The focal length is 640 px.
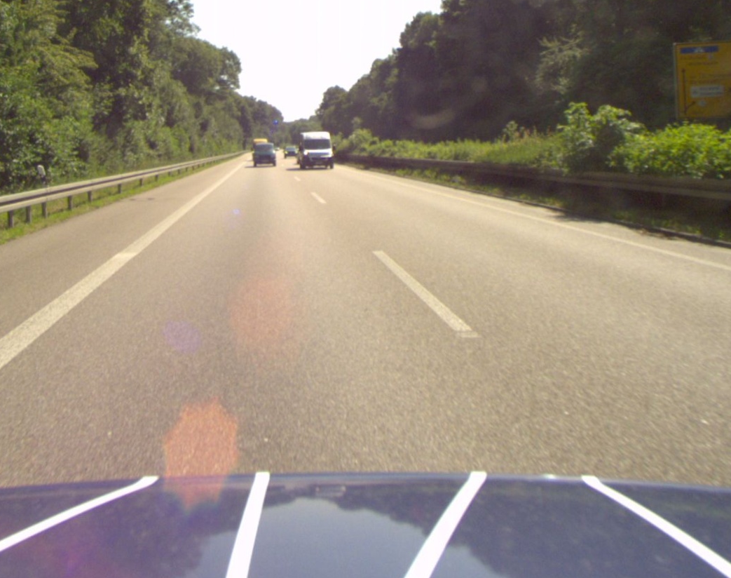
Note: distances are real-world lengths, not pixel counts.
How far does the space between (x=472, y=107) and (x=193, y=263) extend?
63936mm

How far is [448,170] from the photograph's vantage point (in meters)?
25.4

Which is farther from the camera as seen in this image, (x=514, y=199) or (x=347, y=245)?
(x=514, y=199)

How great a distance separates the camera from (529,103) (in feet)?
189

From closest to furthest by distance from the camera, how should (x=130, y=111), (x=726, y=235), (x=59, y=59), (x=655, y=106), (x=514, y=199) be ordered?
(x=726, y=235) → (x=514, y=199) → (x=59, y=59) → (x=130, y=111) → (x=655, y=106)

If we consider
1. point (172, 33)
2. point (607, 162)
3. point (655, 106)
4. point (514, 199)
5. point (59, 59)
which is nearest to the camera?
point (607, 162)

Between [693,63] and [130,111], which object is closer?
[130,111]

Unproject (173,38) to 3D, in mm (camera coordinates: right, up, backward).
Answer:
(-23408, 29841, -70793)

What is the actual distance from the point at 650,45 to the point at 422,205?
33.6 m

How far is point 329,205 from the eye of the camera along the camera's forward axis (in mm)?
17266

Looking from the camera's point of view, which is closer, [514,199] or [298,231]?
[298,231]

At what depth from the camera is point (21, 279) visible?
8167mm

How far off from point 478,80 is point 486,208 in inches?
2312

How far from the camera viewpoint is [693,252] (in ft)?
33.1

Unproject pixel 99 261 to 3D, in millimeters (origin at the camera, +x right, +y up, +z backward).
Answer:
(-4100, 375, -9370)

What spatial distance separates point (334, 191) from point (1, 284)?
15.1 meters

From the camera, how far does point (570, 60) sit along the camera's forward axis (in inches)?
1919

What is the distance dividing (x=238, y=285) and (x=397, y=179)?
20.7 meters

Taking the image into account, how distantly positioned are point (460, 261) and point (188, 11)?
72004 mm

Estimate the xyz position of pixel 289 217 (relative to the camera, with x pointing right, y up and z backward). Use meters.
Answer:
(-1.87, 1.67, -14.81)

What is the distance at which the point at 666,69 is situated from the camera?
41.0m

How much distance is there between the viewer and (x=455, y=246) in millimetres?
10396

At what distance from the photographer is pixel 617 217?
12.7 metres
